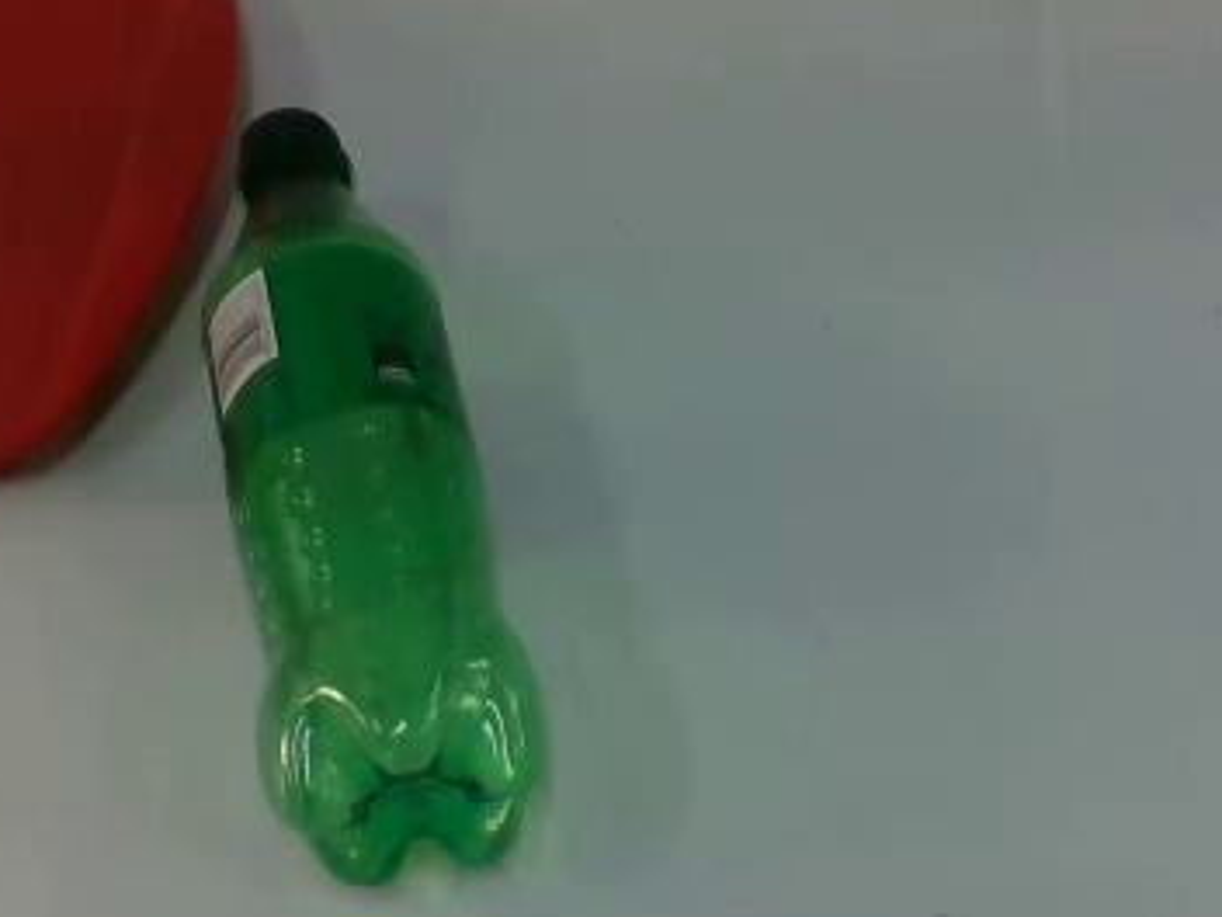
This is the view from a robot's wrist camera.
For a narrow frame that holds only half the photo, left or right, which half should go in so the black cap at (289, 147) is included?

left

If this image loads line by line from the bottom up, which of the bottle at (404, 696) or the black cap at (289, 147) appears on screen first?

the bottle

